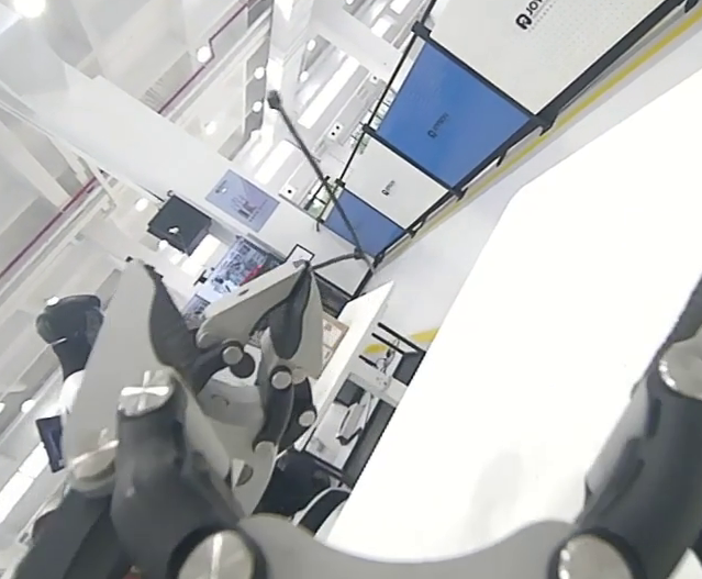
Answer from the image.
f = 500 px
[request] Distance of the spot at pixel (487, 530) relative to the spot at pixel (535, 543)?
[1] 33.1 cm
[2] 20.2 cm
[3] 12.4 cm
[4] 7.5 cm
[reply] 1
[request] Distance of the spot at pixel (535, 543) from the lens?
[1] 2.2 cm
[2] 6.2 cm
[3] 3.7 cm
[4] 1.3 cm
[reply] 2
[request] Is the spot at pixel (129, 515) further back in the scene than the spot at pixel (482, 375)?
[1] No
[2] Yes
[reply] 1
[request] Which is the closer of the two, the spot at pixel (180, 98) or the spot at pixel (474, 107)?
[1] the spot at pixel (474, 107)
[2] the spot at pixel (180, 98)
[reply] 1
